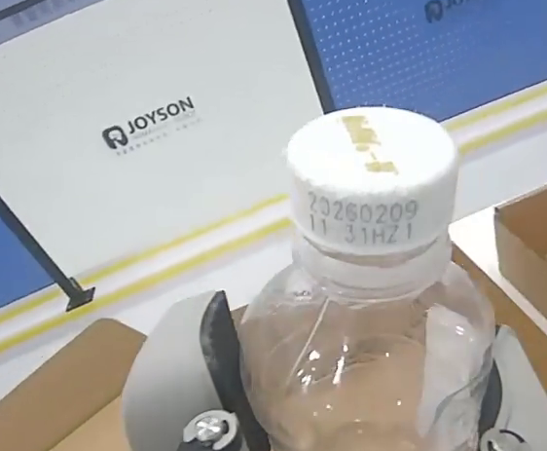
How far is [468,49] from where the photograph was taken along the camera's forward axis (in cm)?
231.8

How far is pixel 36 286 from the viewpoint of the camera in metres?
2.485

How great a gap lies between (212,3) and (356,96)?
0.720 metres

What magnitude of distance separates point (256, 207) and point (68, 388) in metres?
2.190

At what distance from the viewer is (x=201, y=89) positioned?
7.331 feet

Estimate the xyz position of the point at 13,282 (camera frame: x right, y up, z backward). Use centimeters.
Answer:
(-125.5, -28.5, -246.1)

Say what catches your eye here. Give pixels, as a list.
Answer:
- clear bottle [358, 399]

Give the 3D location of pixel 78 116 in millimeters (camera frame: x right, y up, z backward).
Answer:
(-792, 433, -2197)

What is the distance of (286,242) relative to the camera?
2194mm

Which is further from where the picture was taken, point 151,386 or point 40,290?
point 40,290

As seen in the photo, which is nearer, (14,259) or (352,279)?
(352,279)

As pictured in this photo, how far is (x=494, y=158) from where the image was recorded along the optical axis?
218.1cm

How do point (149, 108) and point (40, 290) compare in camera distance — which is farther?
point (40, 290)

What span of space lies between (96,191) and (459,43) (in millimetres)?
1827

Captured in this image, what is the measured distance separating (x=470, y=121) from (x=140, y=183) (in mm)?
1700

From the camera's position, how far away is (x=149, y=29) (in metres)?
2.113

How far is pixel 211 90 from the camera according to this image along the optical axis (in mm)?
2244

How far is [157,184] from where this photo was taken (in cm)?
239.4
